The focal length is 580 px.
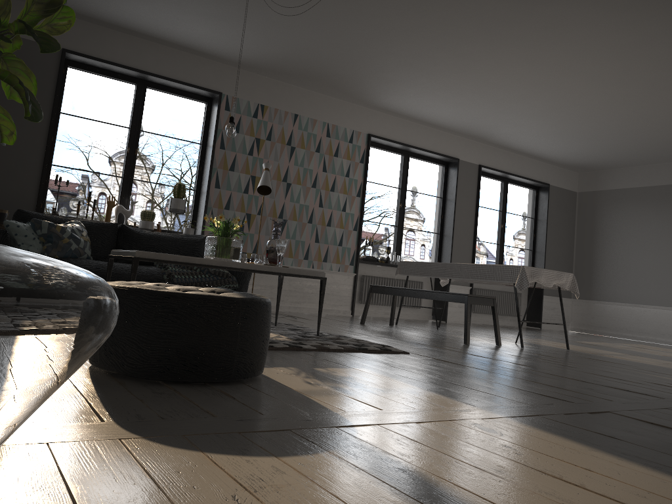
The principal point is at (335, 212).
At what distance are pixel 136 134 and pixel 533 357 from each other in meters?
4.94

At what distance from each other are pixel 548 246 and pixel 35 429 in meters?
10.2

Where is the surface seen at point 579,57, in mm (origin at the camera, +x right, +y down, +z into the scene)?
(2526, -1605, 6016)

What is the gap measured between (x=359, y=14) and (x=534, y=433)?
451cm

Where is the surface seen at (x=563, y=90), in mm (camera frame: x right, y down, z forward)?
(2739, -1463, 6994)

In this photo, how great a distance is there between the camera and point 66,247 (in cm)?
482

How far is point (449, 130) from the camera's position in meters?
9.19

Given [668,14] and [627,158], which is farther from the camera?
[627,158]

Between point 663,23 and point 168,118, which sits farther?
point 168,118

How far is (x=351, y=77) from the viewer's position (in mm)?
7260

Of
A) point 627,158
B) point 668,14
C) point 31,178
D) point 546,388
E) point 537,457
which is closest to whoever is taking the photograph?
point 537,457

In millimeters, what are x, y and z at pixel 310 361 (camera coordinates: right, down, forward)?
(-139, 800, 3107)

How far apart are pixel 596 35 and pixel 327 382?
458 centimetres

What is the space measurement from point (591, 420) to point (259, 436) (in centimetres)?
141

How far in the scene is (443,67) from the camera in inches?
262

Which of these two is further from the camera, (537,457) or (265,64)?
(265,64)

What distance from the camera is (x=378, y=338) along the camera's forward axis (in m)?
4.95

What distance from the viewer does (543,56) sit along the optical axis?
240 inches

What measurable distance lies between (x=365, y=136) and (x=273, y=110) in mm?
1499

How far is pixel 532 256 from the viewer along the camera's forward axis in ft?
34.8

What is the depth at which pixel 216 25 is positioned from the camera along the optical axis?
6140 mm

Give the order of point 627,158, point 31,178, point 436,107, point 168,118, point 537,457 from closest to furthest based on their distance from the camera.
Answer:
1. point 537,457
2. point 31,178
3. point 436,107
4. point 627,158
5. point 168,118

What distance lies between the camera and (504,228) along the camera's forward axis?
402 inches
